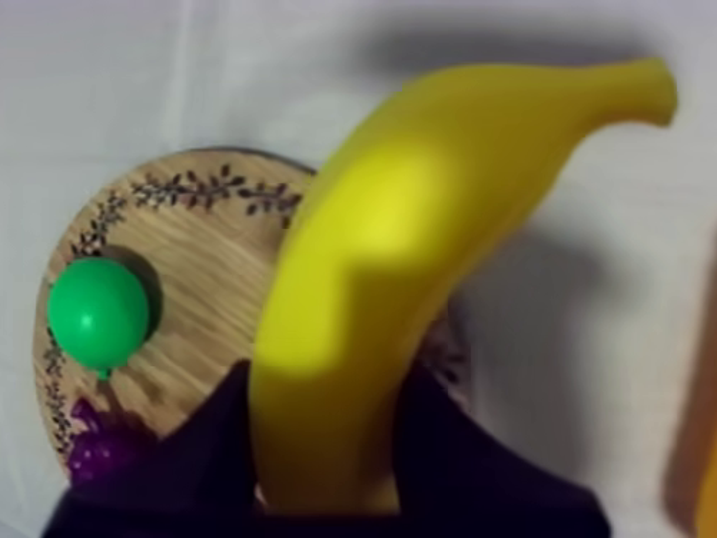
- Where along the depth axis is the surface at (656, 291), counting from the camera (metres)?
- Estimated at 0.256 metres.
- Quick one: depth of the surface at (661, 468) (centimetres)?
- 26.3 centimetres, roughly.
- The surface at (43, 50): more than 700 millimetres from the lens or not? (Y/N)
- N
